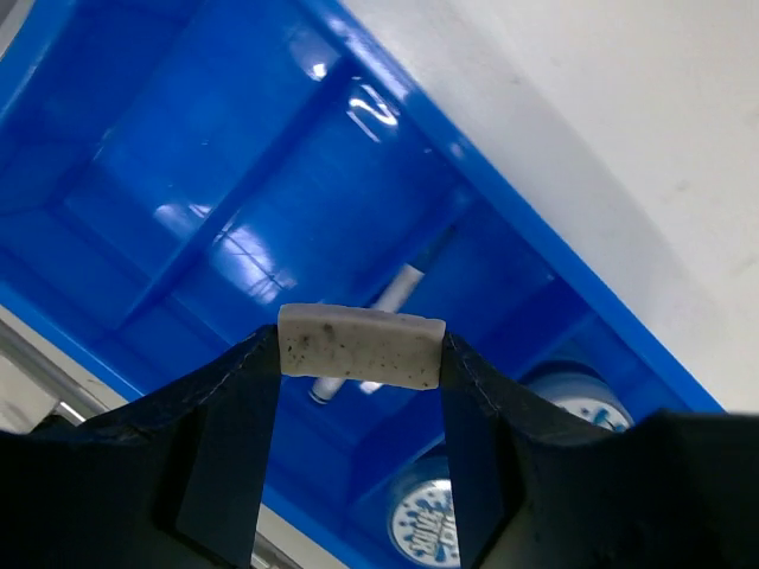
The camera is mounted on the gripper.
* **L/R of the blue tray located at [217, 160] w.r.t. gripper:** Left
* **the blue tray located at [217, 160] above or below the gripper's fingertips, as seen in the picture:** Above
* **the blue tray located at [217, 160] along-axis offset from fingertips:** 14 cm
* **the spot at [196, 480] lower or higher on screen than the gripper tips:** Lower
